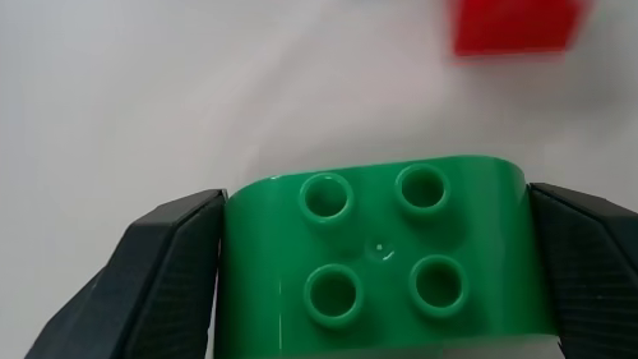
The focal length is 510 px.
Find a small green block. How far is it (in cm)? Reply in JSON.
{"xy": [359, 261], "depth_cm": 7.9}
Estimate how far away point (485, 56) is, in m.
0.129
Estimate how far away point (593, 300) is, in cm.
7.2
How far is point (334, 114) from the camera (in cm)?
12.6
